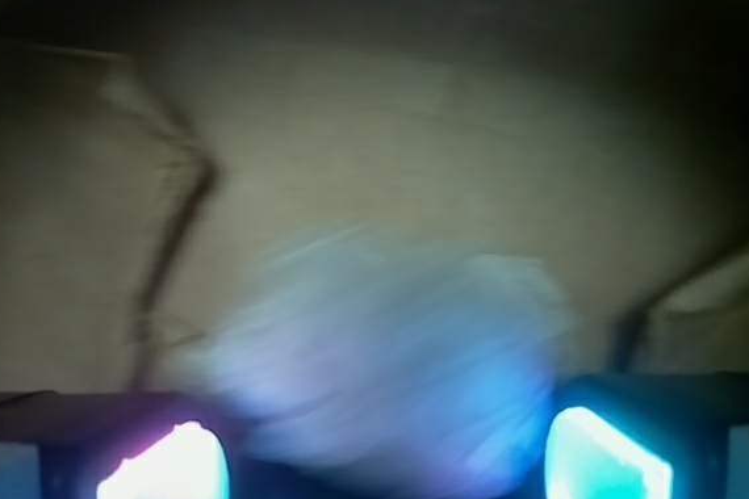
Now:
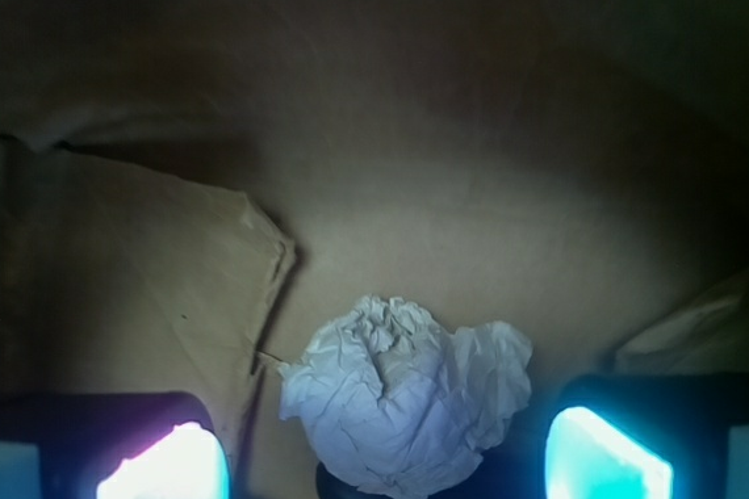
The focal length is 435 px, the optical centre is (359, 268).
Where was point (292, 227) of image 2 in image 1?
[196, 131]
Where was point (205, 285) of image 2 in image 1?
[64, 212]
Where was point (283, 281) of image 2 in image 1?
[180, 209]
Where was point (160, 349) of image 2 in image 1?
out of view
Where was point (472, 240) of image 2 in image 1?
[449, 162]
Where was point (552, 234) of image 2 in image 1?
[555, 159]
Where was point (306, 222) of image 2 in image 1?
[218, 127]
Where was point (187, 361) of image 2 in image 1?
[34, 324]
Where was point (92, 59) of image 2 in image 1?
out of view
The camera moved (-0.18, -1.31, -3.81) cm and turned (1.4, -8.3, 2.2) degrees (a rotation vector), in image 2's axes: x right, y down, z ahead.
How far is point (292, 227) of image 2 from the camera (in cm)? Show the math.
In image 1: (196, 131)
Lens distortion: small
With the camera's turn undone = (196, 131) rotated by (-1.4, 8.3, -2.2) degrees = (261, 153)
Shift in y = 153 - 227 = -74 px
Pixels from centre = 153 - 268 = -115 px
Depth = (focal length × move down - pixels from centre × move ahead) / shift = (435 × (-1.31) - (-115) × (-3.81)) / (-74) = (-569.85 - 438.15) / (-74) = -1008 / (-74) = 13.6 cm
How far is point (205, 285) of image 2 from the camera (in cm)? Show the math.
In image 1: (64, 212)
Lens distortion: too large to triangulate
Depth by eye ≈ 13.7 cm
